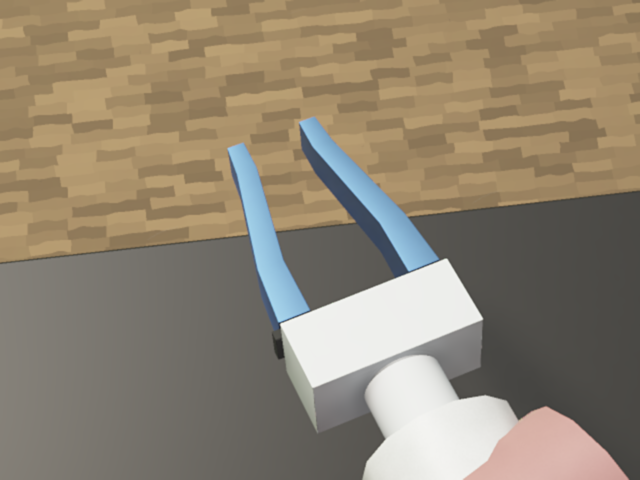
What is the distance between the camera and pixel (494,199)?
=> approximately 1.92 m
Quick one: depth of pixel (274,219)?
=> approximately 1.90 m
Find the distance between pixel (351,204) and the camera.
=> approximately 0.86 m
Distance of pixel (268,82) from the lens?
=> approximately 1.97 m
How far would I have to move to get from pixel (494,199) to pixel (268,82) in a straight line?
=> approximately 0.31 m
